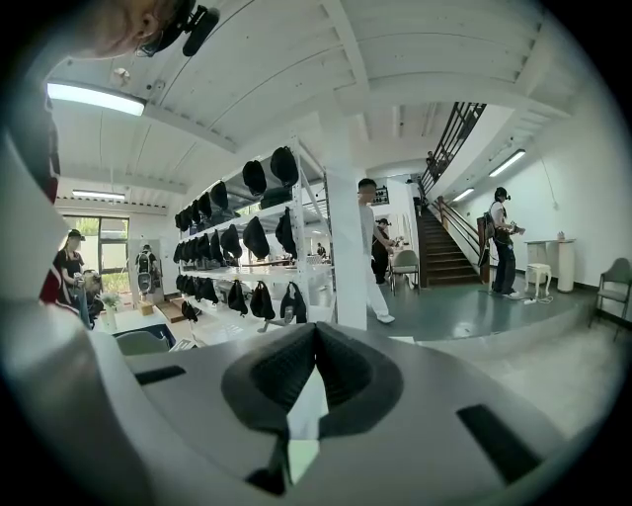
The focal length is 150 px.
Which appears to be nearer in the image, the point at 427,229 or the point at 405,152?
the point at 427,229

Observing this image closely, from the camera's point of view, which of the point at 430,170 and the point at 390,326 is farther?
the point at 430,170

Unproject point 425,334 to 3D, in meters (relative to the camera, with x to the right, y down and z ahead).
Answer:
(1.100, 0.835, 1.191)

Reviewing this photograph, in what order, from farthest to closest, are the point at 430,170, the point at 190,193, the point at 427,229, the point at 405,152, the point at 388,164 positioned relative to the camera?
1. the point at 388,164
2. the point at 405,152
3. the point at 430,170
4. the point at 427,229
5. the point at 190,193

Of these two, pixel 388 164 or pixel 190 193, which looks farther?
pixel 388 164

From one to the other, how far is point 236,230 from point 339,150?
1080mm

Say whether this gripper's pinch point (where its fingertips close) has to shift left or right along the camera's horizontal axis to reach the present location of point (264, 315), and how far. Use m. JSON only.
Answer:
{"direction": "left", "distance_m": 0.309}

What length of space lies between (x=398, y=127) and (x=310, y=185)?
226.93 inches

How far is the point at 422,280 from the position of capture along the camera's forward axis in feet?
7.859

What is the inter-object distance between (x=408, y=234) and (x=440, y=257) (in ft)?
3.248

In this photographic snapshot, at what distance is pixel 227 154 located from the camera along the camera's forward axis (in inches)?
69.11

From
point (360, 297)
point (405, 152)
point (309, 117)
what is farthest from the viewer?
point (405, 152)

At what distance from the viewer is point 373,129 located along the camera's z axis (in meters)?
4.466

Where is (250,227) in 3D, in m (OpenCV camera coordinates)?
(-0.403, -0.146, 0.870)

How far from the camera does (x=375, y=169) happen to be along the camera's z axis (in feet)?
18.913

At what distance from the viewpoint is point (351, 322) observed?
3.815ft

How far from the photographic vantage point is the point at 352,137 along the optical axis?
16.543 ft

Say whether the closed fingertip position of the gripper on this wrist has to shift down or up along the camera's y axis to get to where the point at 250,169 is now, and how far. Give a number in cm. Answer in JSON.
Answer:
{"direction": "up", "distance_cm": 59.1}

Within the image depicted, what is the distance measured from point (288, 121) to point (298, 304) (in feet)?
6.190

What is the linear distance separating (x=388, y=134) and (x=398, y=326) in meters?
6.616

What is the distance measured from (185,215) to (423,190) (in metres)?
6.954

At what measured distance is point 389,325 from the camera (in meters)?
1.510

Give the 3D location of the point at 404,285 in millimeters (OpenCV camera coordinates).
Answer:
(1847, 700, 2813)

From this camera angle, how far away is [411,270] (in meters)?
2.233

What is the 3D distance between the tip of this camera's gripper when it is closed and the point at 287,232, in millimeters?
682

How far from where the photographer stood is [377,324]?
5.211 ft

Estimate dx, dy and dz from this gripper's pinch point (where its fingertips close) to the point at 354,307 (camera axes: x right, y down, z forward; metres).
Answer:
(0.318, 0.406, 1.048)
